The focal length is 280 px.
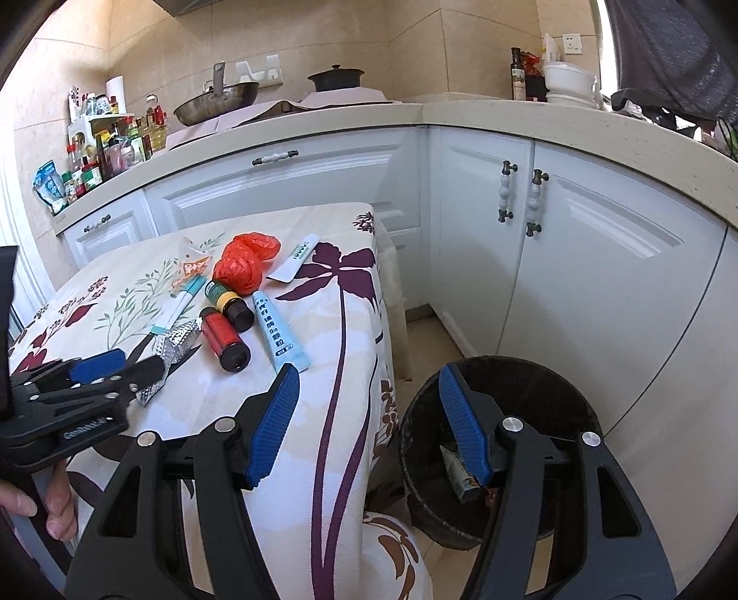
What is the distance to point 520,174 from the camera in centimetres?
42.2

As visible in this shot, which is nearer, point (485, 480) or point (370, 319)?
point (485, 480)

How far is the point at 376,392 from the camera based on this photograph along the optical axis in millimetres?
193

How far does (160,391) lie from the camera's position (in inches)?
6.45

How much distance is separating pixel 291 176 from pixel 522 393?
710 millimetres

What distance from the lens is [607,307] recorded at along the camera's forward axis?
309mm

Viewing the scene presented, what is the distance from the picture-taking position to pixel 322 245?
0.332 metres

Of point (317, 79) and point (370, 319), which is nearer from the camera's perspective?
point (370, 319)

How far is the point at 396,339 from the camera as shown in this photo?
2.137ft

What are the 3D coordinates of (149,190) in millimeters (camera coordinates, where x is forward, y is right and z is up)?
(564, -605, 292)

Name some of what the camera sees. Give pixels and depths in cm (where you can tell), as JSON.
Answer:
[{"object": "wok", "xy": [217, 104], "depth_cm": 63.7}, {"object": "beige counter", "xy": [531, 116], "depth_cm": 31.8}, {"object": "pot", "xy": [337, 79], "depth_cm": 75.0}, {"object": "white packet", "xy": [298, 259], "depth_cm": 28.3}, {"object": "dark bin", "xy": [554, 383], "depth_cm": 34.1}, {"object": "discarded tube", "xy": [461, 476]}]

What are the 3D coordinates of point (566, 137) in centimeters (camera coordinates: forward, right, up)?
(27.4, 26.8, 21.8)

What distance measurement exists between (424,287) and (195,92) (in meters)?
1.298

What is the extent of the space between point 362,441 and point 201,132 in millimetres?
912

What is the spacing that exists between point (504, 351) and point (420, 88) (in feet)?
3.075

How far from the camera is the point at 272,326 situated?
7.86 inches

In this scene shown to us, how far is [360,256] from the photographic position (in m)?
0.300

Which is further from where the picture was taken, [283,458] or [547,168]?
[547,168]
